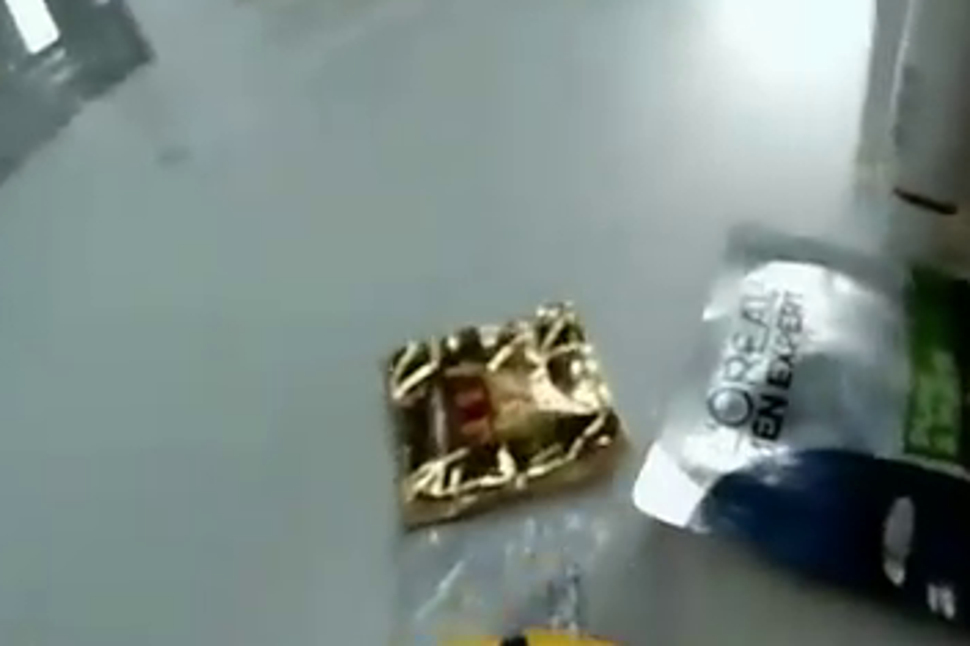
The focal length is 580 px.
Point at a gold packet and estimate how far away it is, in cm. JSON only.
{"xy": [501, 410], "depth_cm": 16.4}
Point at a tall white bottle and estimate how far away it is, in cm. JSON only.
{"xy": [935, 97], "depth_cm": 10.9}
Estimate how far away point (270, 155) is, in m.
0.31
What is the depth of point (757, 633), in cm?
11.2
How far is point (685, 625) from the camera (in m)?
0.12
